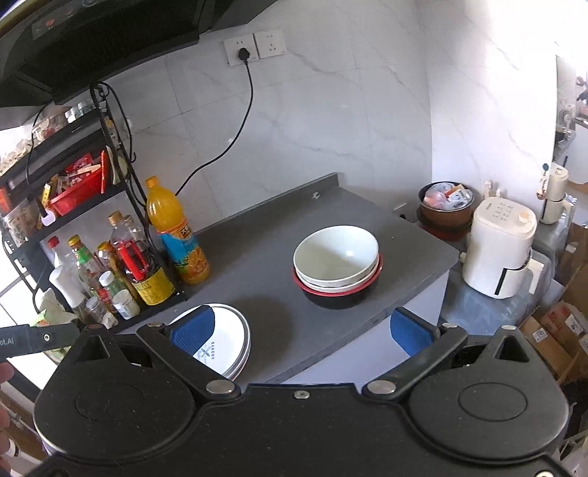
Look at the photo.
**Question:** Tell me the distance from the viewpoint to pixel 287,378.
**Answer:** The depth is 0.423 m.

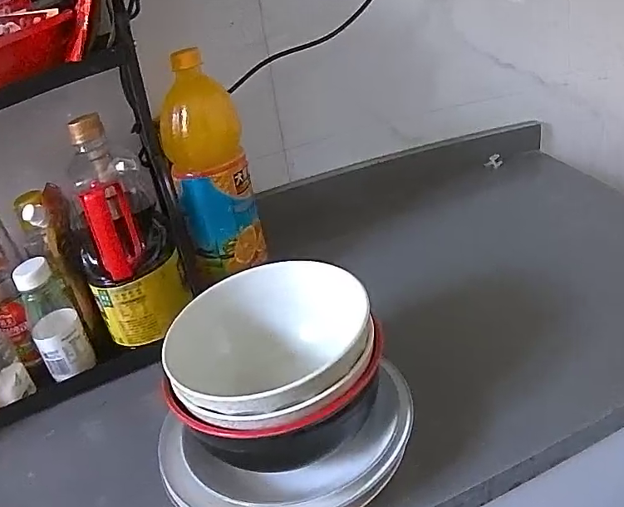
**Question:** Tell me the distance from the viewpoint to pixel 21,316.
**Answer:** The depth is 0.590 m.

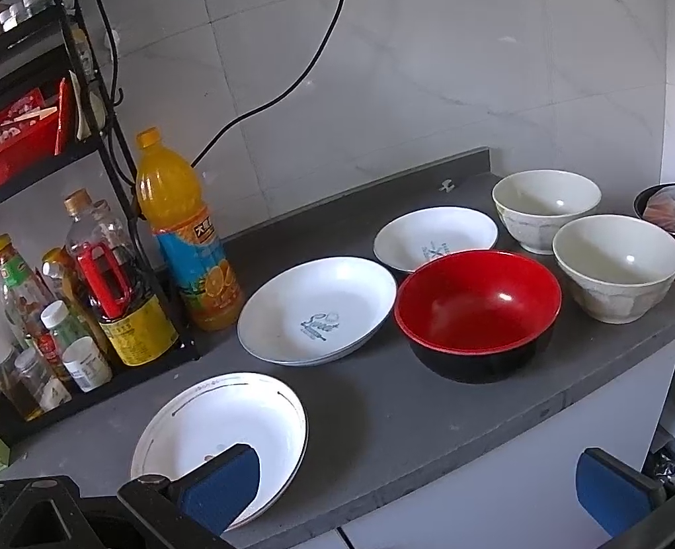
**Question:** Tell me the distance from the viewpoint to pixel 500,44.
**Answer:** The depth is 0.767 m.

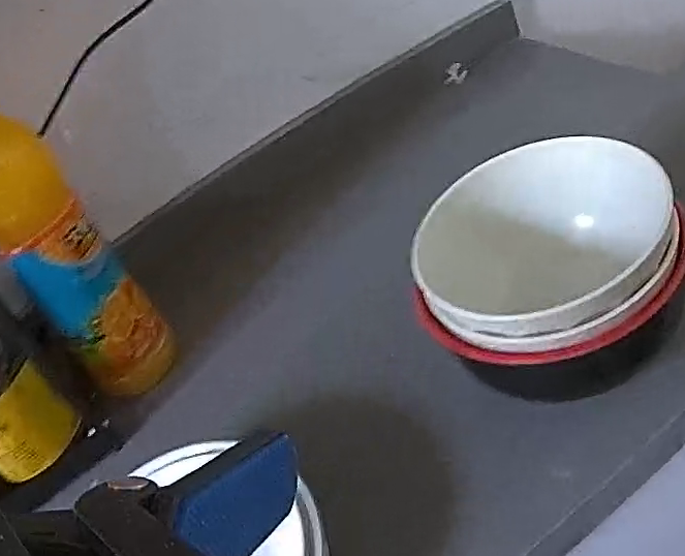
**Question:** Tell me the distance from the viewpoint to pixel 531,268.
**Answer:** The depth is 0.463 m.

